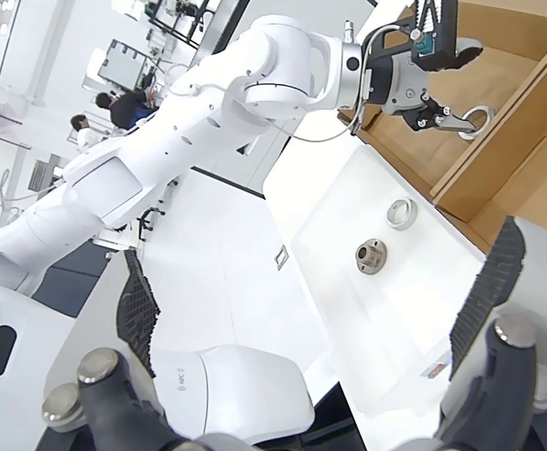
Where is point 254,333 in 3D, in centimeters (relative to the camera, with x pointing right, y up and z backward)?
(-14.0, -66.6, -221.8)

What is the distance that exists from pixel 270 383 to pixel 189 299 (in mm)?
3007

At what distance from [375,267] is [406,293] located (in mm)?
66

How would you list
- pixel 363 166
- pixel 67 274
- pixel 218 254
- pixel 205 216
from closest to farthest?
pixel 363 166, pixel 218 254, pixel 205 216, pixel 67 274

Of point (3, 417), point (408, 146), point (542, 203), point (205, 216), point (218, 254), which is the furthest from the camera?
point (205, 216)

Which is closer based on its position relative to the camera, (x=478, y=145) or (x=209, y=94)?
(x=478, y=145)

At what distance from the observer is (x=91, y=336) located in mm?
91

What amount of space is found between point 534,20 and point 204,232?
3.509 meters

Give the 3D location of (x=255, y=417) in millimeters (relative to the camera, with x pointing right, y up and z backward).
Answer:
(-33, -290, -537)

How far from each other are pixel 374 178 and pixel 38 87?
6541mm

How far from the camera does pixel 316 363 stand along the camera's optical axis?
1.078m

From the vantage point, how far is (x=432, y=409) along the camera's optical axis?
14.63 inches

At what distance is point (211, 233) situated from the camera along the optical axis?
3.528 meters

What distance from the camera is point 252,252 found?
2600 mm

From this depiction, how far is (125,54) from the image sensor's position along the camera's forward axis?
479.3 cm

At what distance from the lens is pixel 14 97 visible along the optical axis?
565.7cm

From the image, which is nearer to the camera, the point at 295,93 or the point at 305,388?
the point at 295,93

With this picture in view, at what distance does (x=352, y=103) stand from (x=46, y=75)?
6550 mm

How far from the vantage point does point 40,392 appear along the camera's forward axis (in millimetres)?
427

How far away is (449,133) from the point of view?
1.576ft

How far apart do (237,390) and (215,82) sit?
0.441 meters

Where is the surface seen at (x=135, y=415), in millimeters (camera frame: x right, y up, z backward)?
(-26, -36, -70)

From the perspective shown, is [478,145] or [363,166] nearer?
[478,145]
